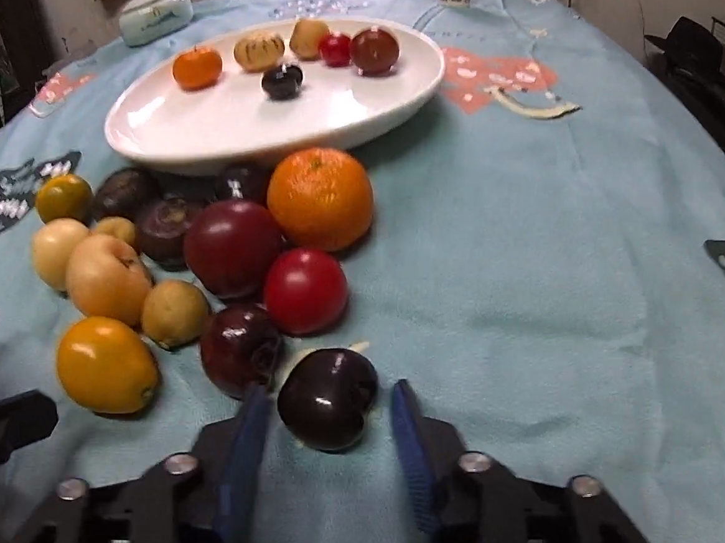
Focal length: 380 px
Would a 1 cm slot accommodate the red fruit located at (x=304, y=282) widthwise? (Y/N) N
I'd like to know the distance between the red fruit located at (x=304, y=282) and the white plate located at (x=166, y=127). Around 21.3 cm, point to point.
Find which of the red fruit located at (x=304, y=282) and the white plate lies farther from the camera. The white plate is further.
